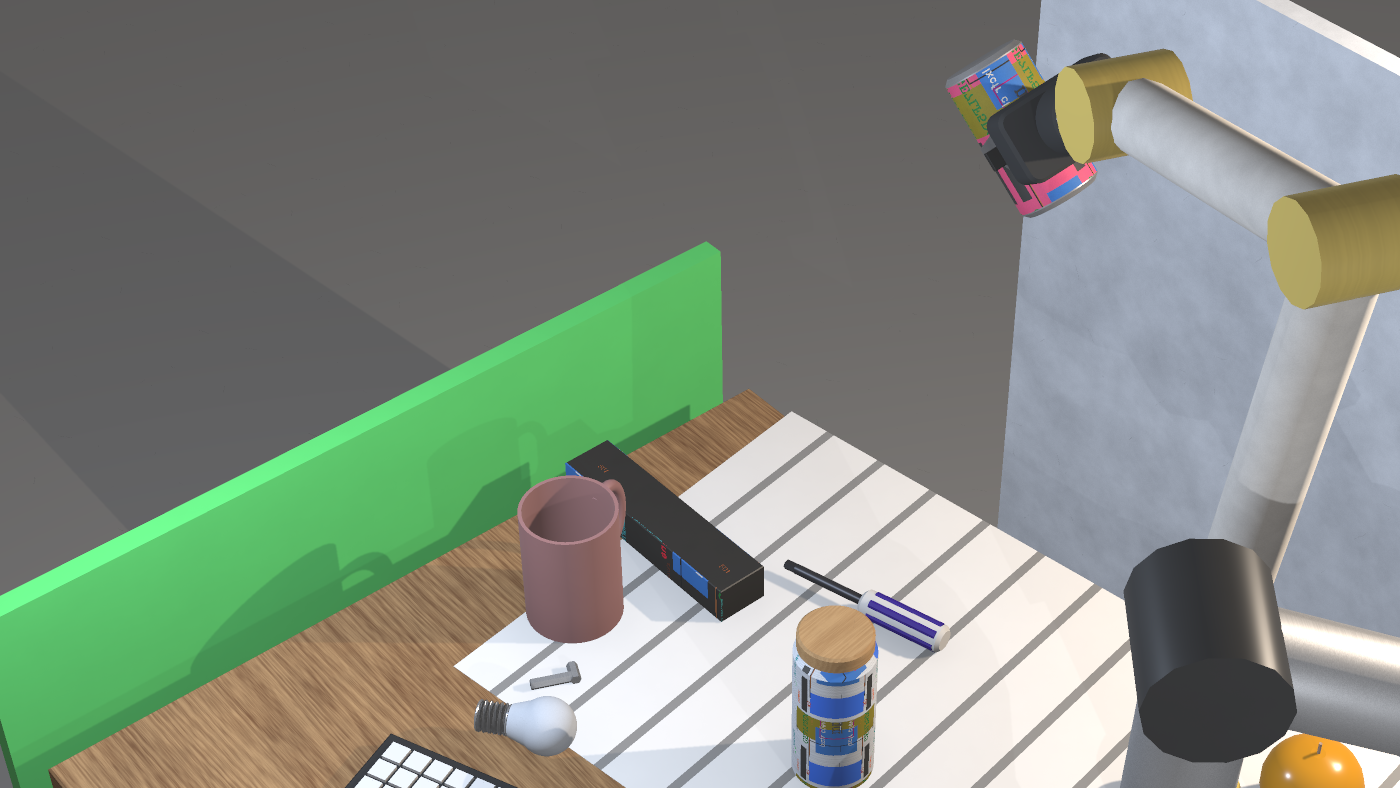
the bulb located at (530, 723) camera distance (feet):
6.2
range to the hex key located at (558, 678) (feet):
6.4
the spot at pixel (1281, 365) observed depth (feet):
4.8
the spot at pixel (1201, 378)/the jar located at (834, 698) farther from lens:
spot at pixel (1201, 378)
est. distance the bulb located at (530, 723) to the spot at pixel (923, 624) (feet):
1.1
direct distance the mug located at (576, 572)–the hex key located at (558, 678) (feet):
0.3
